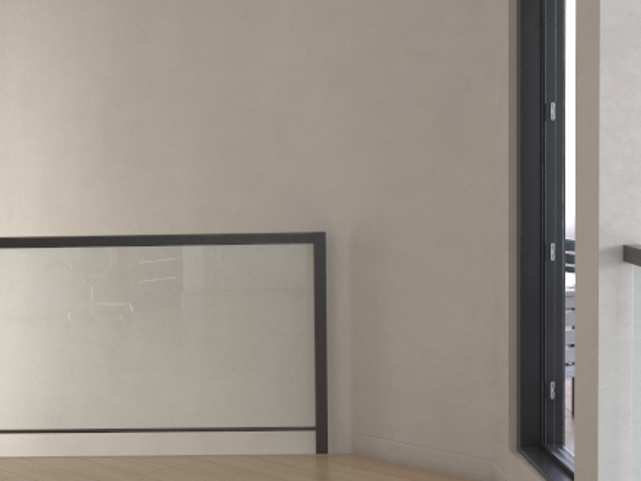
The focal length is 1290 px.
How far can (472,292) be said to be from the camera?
5.44 metres

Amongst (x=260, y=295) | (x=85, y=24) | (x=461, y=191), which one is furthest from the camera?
(x=85, y=24)

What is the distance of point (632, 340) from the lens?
397cm

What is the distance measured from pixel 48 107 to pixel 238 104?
147 centimetres

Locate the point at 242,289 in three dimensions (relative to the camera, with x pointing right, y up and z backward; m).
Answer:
(-0.35, -0.22, -5.82)

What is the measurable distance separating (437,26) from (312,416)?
1.87 metres

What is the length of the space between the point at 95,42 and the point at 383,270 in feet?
7.26

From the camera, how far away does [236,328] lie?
583cm

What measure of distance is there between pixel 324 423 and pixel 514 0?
206 cm

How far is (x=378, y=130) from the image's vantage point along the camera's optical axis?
569 centimetres

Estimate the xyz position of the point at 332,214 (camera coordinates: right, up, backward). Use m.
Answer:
(0.05, 0.12, -5.88)

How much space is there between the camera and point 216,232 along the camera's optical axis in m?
6.37

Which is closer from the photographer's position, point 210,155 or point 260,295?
point 260,295

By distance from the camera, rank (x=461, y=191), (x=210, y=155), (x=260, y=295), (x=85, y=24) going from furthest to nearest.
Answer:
(x=85, y=24) → (x=210, y=155) → (x=260, y=295) → (x=461, y=191)

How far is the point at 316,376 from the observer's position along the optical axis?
19.2 feet

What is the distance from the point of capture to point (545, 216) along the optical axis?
16.5 ft

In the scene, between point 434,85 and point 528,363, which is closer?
point 528,363

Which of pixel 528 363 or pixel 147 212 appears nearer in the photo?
pixel 528 363

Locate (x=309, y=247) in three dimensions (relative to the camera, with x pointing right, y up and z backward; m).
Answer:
(-0.05, -0.03, -5.98)

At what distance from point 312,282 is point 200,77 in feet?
3.93

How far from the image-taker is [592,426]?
407 centimetres

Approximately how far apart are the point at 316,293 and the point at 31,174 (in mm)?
2286

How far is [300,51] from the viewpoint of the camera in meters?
5.93
